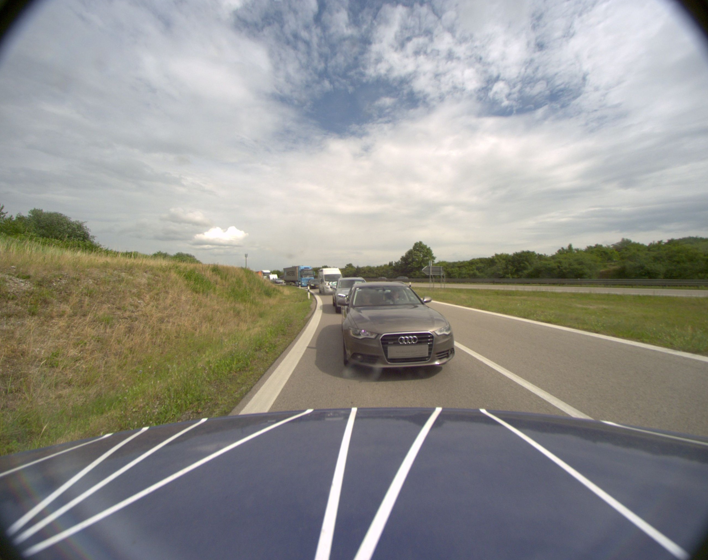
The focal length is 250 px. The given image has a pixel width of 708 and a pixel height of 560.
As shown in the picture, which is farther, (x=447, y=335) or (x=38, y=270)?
(x=38, y=270)

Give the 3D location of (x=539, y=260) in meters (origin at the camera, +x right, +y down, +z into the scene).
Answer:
(40.25, -4.23, 54.09)

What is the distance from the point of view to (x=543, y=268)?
4766cm

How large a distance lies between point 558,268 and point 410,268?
1433 inches

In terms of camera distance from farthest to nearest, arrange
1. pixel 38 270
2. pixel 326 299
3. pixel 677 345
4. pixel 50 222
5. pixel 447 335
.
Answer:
pixel 50 222
pixel 326 299
pixel 38 270
pixel 677 345
pixel 447 335

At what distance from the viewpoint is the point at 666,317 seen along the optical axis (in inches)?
458

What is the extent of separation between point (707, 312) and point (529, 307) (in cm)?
833

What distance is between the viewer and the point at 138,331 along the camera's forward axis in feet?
22.7

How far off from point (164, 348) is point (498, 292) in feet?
86.5

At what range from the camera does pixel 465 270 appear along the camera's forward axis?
61702mm

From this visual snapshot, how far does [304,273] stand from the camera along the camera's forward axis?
4786cm

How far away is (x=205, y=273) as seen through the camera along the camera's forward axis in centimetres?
1671

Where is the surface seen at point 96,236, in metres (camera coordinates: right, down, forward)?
(-56.49, -9.58, 55.08)

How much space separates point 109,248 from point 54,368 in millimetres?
40257

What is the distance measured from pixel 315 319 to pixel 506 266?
56.2 m

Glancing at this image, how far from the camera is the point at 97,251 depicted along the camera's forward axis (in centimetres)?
2756

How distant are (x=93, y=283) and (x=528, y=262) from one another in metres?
62.1

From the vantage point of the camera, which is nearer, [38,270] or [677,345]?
[677,345]

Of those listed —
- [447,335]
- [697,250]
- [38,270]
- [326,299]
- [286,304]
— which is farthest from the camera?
[697,250]

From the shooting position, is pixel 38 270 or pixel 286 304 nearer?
pixel 38 270

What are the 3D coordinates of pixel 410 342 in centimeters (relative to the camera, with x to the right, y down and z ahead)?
(79, 88, 350)

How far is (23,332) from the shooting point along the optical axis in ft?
16.2

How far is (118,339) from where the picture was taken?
6.27 meters
